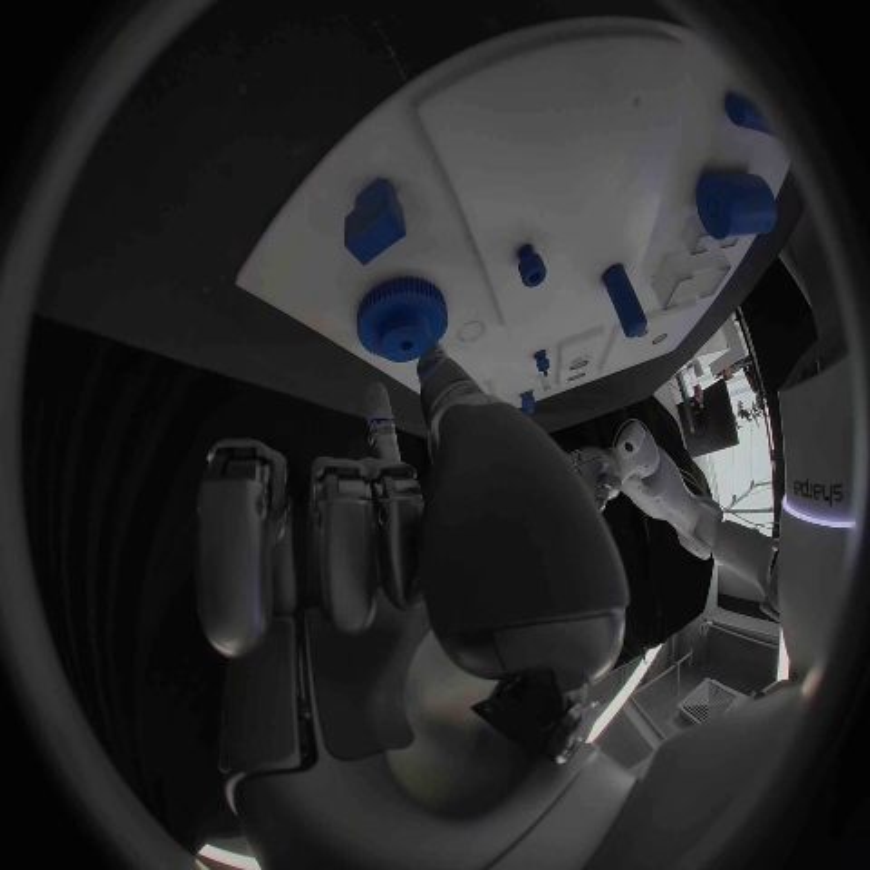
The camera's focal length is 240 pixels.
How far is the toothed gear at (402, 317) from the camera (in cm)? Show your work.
Actual span ≈ 4.8 cm
Edge pixels: (402, 278), (402, 361)
Span in the image = 361 − 278 = 83 px
Distance = focal length × actual span ÷ span in the image = 240 × 4.8 ÷ 83 = 13.9 cm
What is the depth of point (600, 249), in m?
0.105
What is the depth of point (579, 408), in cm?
51.4
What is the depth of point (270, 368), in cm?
18.5
